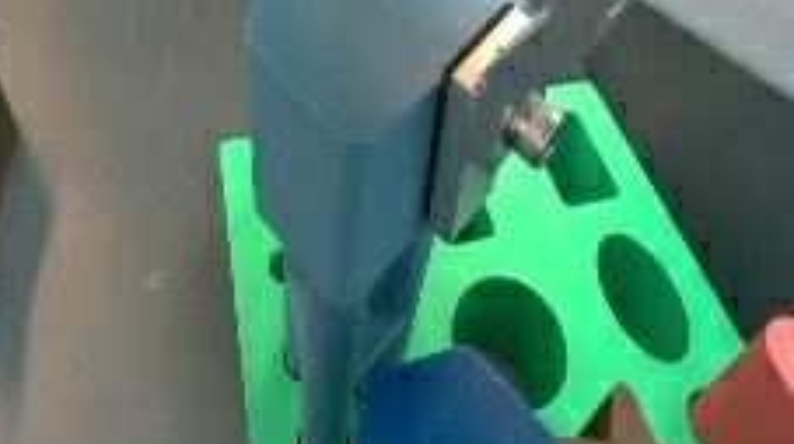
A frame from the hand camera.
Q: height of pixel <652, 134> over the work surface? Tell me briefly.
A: Relative to the work surface, the height of pixel <652, 134> is 0.9 inches.
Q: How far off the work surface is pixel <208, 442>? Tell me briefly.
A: Relative to the work surface, the height of pixel <208, 442> is 0.0 inches.
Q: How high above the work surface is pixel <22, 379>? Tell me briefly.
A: Pixel <22, 379> is 0.0 inches above the work surface.
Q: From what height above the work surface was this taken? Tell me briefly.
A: The lens's height over the work surface is 10.5 inches.
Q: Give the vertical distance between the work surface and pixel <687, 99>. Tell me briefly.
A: Measured up from the work surface, pixel <687, 99> is at 2.1 inches.
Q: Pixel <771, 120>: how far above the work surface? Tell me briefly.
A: Measured up from the work surface, pixel <771, 120> is at 3.2 inches.
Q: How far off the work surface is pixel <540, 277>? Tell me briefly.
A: Relative to the work surface, the height of pixel <540, 277> is 2.0 inches.
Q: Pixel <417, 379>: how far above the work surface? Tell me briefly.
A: Relative to the work surface, the height of pixel <417, 379> is 5.9 inches.
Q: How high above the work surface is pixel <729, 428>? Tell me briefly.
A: Measured up from the work surface, pixel <729, 428> is at 2.7 inches.
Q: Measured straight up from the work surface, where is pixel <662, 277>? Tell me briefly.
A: Relative to the work surface, the height of pixel <662, 277> is 1.8 inches.
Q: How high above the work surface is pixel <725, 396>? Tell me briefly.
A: Measured up from the work surface, pixel <725, 396> is at 2.9 inches.
